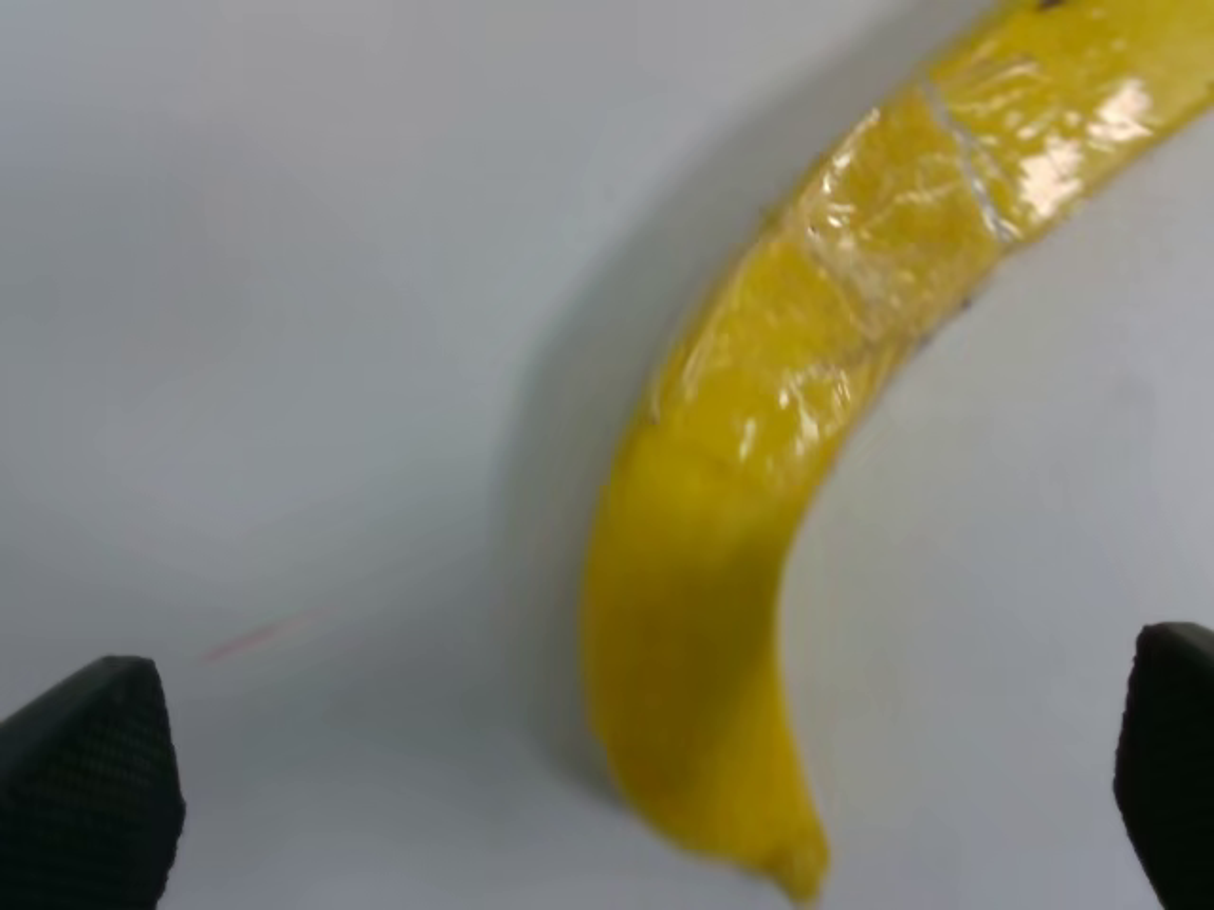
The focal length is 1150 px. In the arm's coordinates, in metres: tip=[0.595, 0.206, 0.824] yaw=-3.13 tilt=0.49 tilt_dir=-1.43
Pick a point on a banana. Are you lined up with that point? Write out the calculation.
Banana: at (757, 552)
Spot straight below the gripper: (662, 668)
Error right in the image ≈ 0.015 m
Error up in the image ≈ 0.017 m
Image right, in the arm's axes = (cos(yaw), sin(yaw)) = (cos(-3.13), sin(-3.13)) = (-1.000, -0.012)
Image up, in the arm's axes = (-sin(yaw), cos(yaw)) = (0.012, -1.000)
Move = error right * image right + error up * image up = 0.015 * (-1.000, -0.012) + 0.017 * (0.012, -1.000) = (-0.015, -0.017) m
New position = tip + move = (0.595, 0.206) + (-0.015, -0.017) = (0.580, 0.189) m
Distance to move = sqrt((-0.015)^2 + (-0.017)^2) = 0.023 m
Lined up (within 0.02 m)? 0.023 >= 0.02, so no
